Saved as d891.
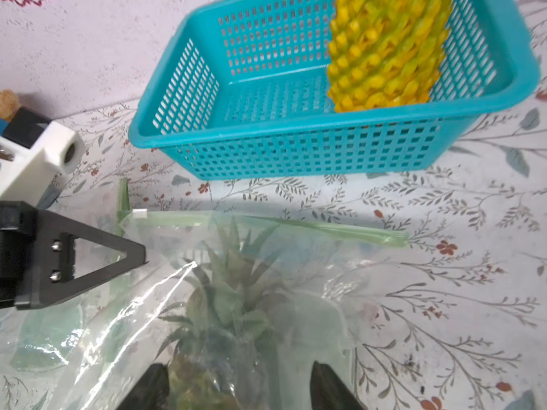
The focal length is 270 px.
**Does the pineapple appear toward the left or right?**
right

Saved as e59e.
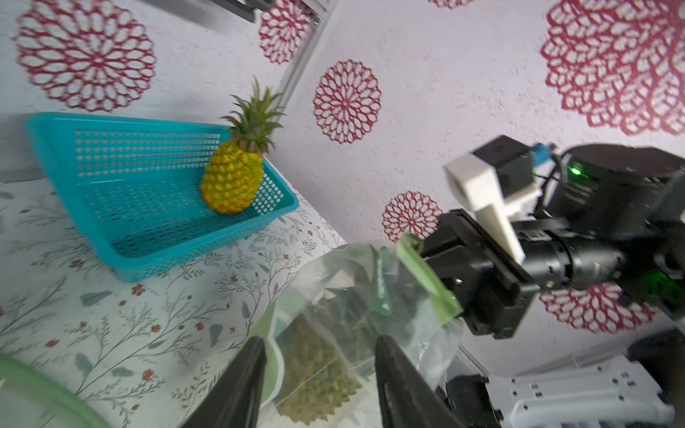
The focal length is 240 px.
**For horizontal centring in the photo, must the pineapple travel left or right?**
right

